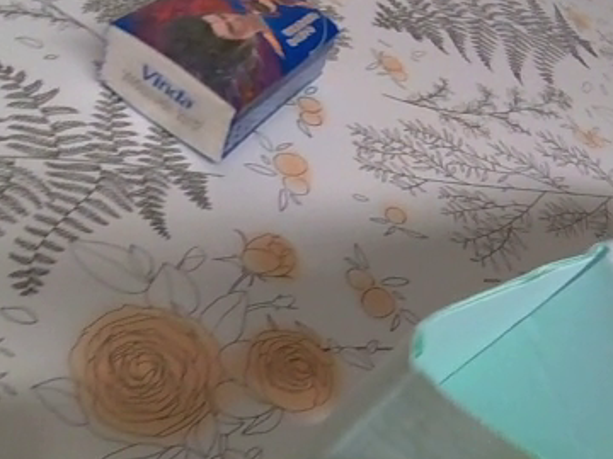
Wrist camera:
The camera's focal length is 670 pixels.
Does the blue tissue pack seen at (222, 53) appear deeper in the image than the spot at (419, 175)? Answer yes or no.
no
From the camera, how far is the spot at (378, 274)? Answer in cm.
about 22.6 cm
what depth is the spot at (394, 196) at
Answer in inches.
about 10.0 in
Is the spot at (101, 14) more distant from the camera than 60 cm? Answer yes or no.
no
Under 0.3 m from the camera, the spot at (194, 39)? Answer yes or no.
yes
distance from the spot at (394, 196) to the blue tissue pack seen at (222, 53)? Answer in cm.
about 8.3 cm
